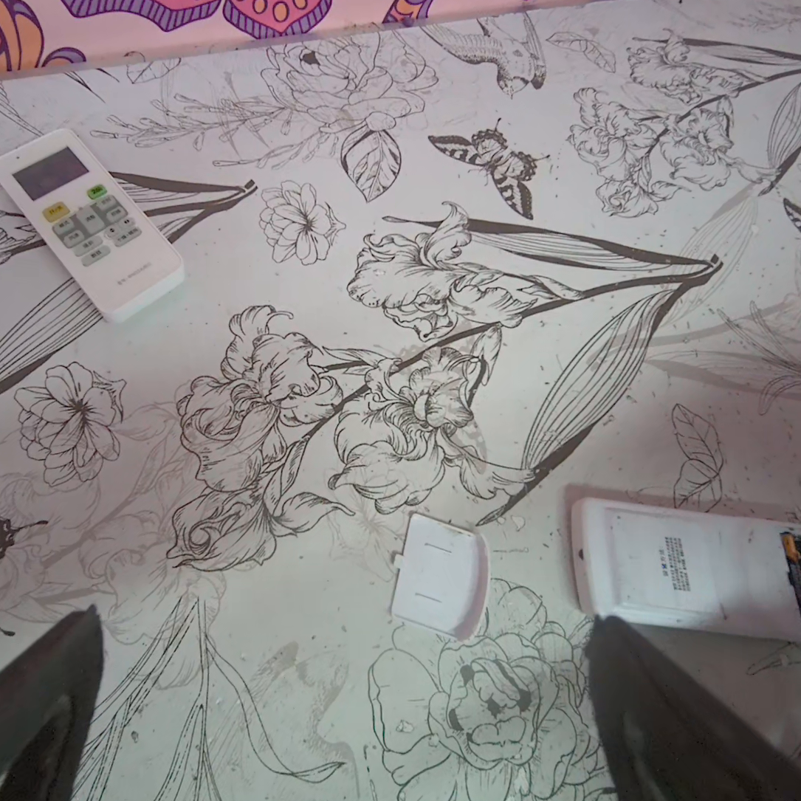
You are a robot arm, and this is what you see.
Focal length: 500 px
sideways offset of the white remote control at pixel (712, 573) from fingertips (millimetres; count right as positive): +194
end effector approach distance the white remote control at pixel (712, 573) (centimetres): 12.0
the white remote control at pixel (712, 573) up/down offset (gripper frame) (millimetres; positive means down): +119
